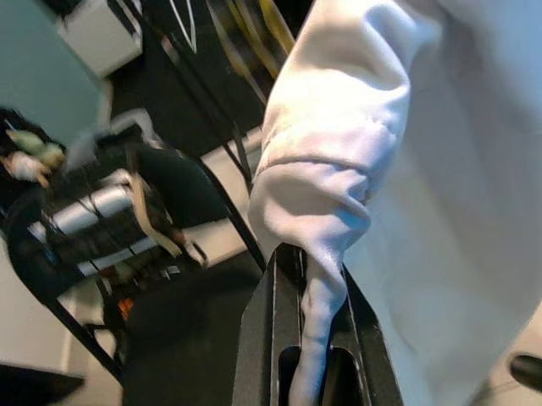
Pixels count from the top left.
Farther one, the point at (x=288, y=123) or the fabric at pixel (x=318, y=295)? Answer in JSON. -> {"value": "point at (x=288, y=123)"}
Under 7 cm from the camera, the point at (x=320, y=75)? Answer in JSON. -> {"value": false}
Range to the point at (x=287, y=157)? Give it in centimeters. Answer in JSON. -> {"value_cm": 8.2}
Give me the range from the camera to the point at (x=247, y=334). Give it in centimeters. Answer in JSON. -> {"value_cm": 6.8}
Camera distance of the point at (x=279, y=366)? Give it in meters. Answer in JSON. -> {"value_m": 0.062}
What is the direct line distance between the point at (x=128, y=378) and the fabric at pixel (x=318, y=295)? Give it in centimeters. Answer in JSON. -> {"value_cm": 77.4}
